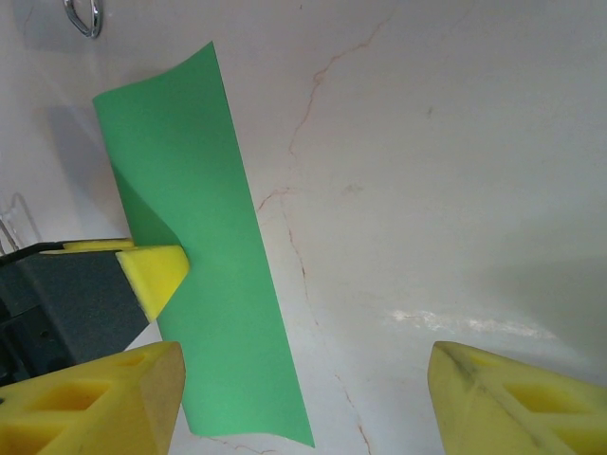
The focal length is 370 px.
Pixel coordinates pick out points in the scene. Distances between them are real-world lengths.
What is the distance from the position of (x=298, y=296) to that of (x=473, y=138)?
0.316ft

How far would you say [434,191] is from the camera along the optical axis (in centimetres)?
11.0

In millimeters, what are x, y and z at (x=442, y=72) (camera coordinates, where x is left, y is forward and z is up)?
(-38, 100, 42)

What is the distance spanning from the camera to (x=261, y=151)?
15.5cm

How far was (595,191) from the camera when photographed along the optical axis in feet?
0.277

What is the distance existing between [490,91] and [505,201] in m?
0.028

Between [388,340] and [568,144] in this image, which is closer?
[568,144]

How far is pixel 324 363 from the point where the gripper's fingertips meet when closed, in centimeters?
7.4

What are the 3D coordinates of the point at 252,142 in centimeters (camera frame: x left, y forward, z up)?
(2.1, 15.7, 3.6)

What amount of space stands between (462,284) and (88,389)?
99 mm

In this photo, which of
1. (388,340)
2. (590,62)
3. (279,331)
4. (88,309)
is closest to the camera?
(590,62)

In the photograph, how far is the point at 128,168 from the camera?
236mm

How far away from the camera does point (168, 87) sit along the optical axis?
0.188 m

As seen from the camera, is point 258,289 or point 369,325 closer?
point 369,325

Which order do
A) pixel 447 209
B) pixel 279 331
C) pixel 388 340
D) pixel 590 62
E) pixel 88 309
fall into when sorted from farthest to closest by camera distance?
1. pixel 279 331
2. pixel 88 309
3. pixel 388 340
4. pixel 447 209
5. pixel 590 62

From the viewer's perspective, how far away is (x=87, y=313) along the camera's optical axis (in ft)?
0.515

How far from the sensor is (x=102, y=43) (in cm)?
22.3

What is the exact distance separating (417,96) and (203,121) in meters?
0.107

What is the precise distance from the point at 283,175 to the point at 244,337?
92 millimetres

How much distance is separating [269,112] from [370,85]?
0.046 meters

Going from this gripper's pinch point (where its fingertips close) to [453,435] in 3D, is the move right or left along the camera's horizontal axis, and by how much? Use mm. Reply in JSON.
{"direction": "right", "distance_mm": 32}

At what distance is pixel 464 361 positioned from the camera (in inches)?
3.08

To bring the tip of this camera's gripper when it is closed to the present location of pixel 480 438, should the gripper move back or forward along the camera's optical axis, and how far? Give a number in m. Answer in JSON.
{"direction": "back", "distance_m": 0.025}

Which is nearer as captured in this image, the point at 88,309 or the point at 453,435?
the point at 453,435

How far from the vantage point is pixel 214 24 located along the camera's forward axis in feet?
0.504

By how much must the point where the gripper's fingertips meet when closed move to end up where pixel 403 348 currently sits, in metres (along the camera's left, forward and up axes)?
(-0.035, 0.038, -0.009)

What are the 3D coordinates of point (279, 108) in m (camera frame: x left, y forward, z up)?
(0.009, 0.142, 0.045)
